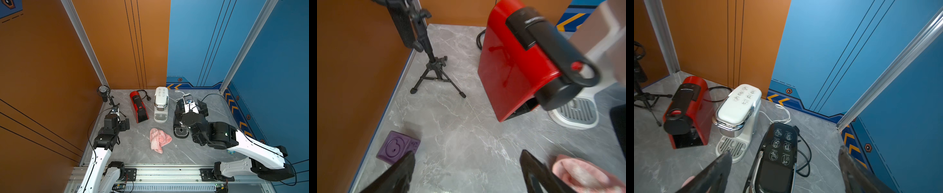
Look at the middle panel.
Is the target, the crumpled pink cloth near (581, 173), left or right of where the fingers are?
right
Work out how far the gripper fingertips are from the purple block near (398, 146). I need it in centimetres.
20.4
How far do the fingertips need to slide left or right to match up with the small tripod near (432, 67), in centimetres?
9.5 left
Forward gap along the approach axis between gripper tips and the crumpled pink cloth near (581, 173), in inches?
3.2
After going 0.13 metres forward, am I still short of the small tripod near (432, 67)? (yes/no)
yes
